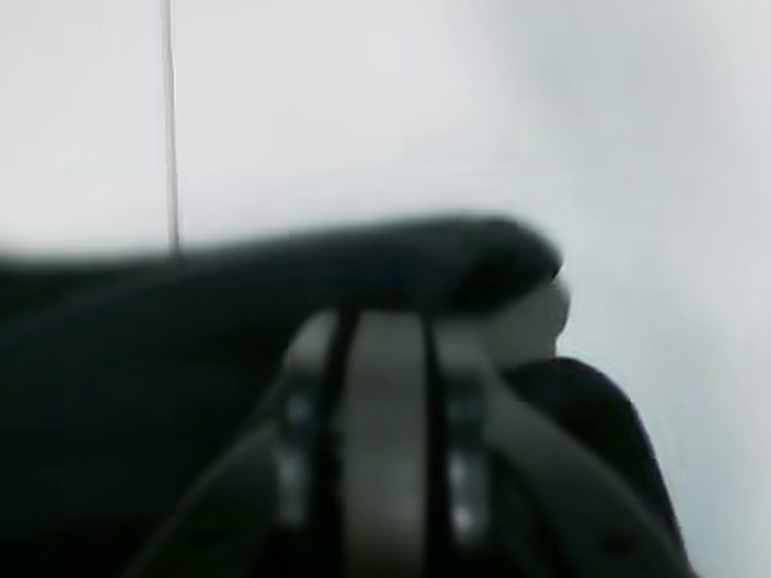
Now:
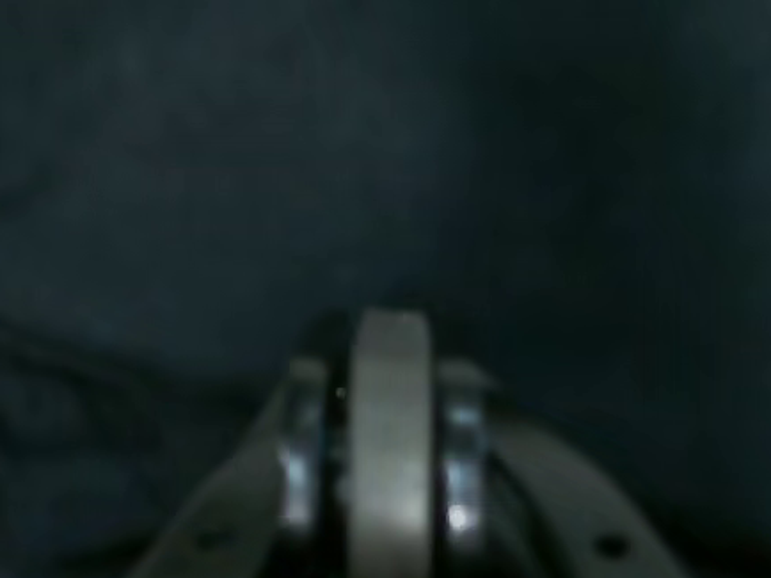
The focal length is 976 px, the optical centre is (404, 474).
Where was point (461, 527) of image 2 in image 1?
moved
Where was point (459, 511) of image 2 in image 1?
moved
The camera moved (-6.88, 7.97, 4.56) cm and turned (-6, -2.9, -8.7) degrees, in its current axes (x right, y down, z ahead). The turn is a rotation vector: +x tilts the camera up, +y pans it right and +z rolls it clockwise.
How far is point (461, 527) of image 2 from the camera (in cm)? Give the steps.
In image 1: it moved, so can't triangulate
Depth by eye ≈ 9.6 cm
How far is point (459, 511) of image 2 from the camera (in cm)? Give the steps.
In image 1: it moved, so can't triangulate
Depth by eye ≈ 9.6 cm
